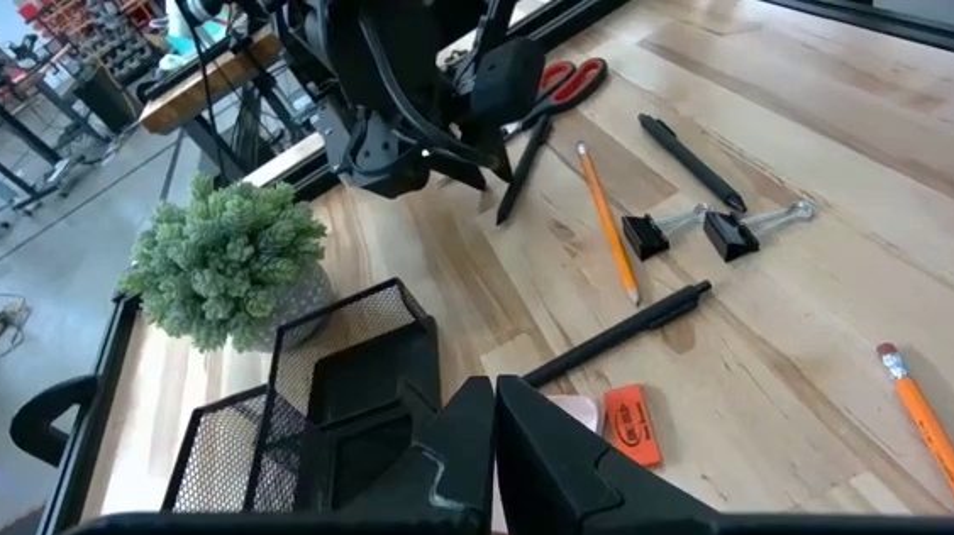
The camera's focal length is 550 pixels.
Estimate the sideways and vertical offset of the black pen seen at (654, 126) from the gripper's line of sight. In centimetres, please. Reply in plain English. I'd say 14.7 cm right and 4.4 cm up.
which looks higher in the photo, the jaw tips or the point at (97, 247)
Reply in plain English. The point at (97, 247) is higher in the photo.
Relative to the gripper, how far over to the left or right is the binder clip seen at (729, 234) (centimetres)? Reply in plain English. Should be 15.4 cm right.
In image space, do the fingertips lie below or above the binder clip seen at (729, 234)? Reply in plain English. In the photo, the fingertips are below the binder clip seen at (729, 234).
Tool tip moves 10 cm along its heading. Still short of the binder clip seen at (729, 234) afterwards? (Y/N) Y.
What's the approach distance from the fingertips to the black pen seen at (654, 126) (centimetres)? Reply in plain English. That'd be 35.7 cm.
